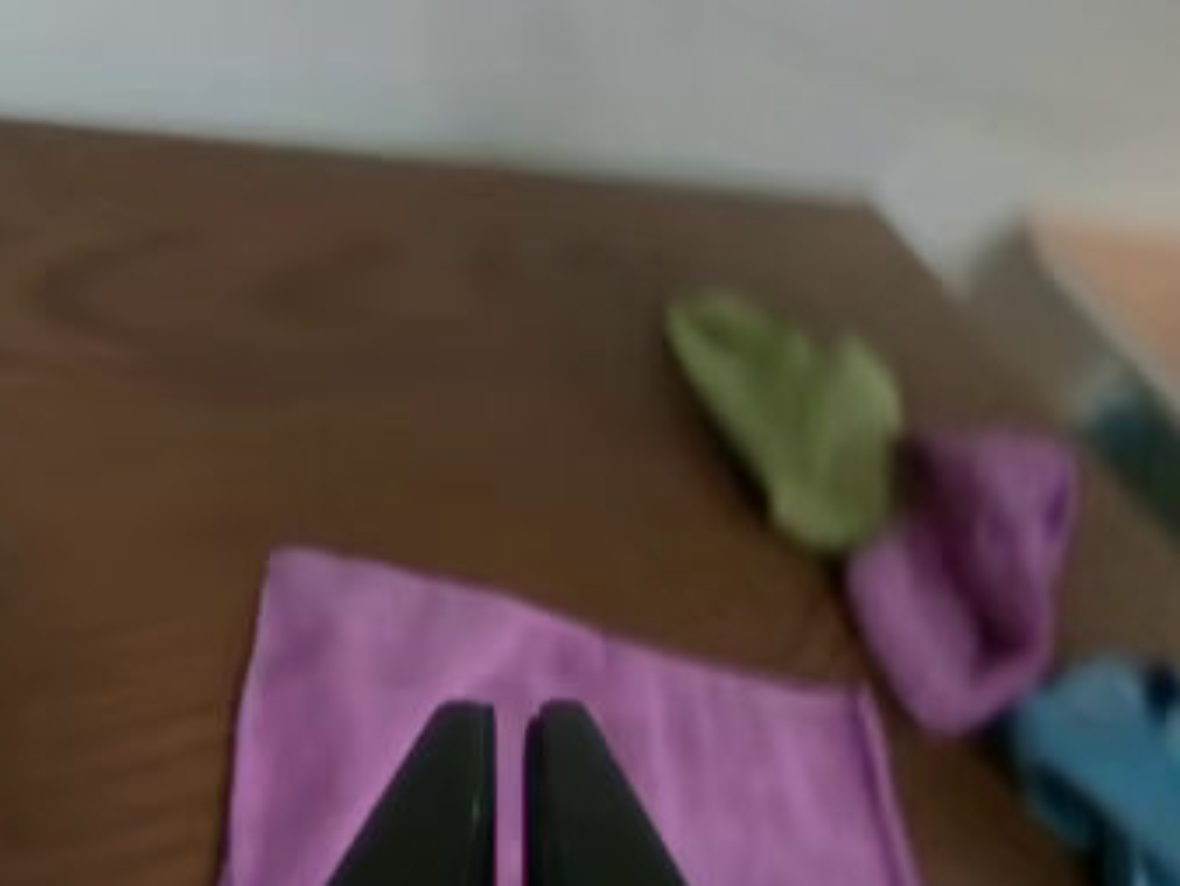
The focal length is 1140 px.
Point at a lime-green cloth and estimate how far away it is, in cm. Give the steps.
Position in the image: (800, 397)
Edges: (741, 297), (877, 526)
Size in the image = sqrt((877 - 741)^2 + (526 - 297)^2) = 266 px
Real size ≈ 15.4 cm
Distance = focal length * real size / size in the image = 1140 * 15.4 / 266 = 66.0 cm
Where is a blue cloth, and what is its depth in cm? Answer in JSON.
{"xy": [1143, 758], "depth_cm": 50.6}
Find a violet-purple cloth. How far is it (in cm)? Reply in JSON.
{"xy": [747, 751], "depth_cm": 46.0}
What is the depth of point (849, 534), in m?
0.588
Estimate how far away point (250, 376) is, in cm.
45.5
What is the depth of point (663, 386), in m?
0.612
